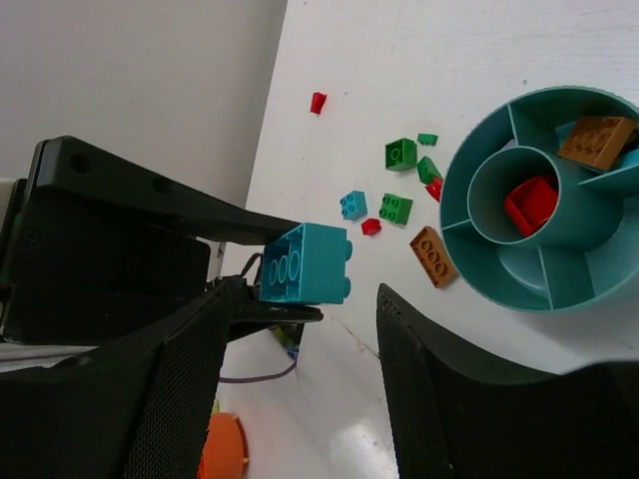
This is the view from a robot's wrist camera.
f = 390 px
In image pixels, stepping by dx = x of the green brick at 402,150 minus x of the blue brick at 305,263 moves you which way, right or left? Answer: right
Would it be correct to say the blue brick at 305,263 sits farther from the lens than the green brick at 402,150? Answer: no
If the robot clears objects from right to left in the image, which does it pick first, the blue brick at 305,263 or the green brick at 402,150? Answer: the green brick
Which half, top or bottom, does the teal divided bowl at 562,268 occupy after the frame is given a three-quarter turn anticlockwise? Answer: bottom
Sliding the teal divided bowl at 562,268 straight sideways out of the frame, which way is the longer trip, left or right? Answer: left
If the camera's view of one object were obstructed by the other after lining them up, which would be doing the obstructing, the green brick at 402,150 or the blue brick at 305,263? Answer: the blue brick
